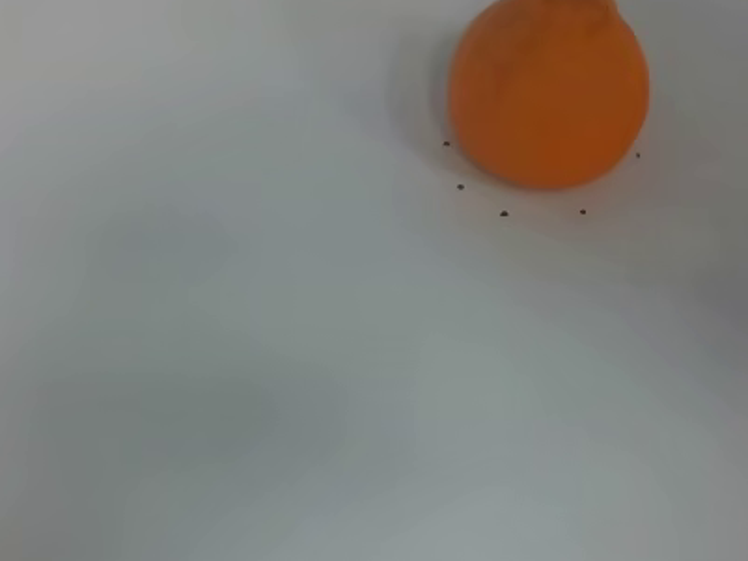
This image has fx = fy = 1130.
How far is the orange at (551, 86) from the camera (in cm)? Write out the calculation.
Actual size ≈ 8.0 cm
Opposite edges: (464, 155), (629, 26)
Size in pixels = √((629 − 464)² + (155 − 26)²) = 209 px
Depth = focal length × actual size / size in pixels = 1130 × 8.0 / 209 = 43.3 cm
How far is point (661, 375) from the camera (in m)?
0.42
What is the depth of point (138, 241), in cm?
46.0
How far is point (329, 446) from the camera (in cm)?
40.2
